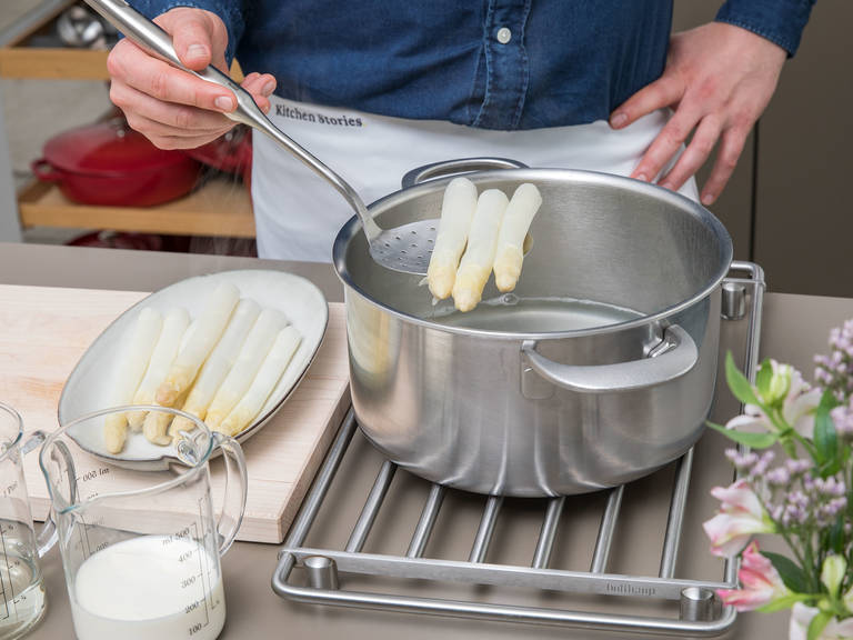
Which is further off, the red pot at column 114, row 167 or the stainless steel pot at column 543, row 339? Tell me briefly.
The red pot is further.
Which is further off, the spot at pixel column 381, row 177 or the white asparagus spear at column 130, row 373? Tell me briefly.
The spot at pixel column 381, row 177 is further.
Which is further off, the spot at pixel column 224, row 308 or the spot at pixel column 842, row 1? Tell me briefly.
The spot at pixel column 842, row 1 is further.
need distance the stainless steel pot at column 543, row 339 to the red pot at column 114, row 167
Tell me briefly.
The distance is about 126 centimeters.
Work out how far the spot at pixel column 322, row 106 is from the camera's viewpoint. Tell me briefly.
The depth is 142 centimeters.
